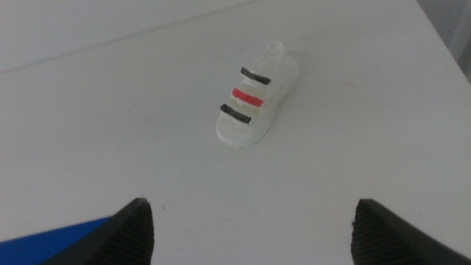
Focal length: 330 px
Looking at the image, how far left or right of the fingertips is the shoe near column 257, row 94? Around 1.7 cm to the right.
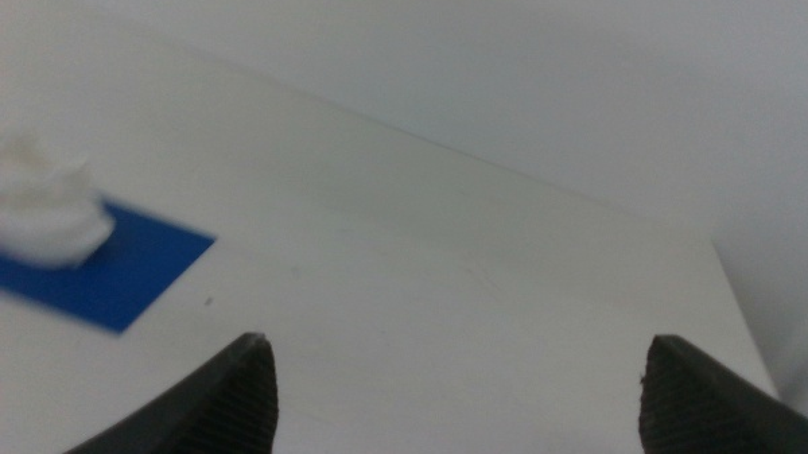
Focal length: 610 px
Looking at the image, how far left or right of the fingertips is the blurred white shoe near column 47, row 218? Around 21.4 cm to the left.
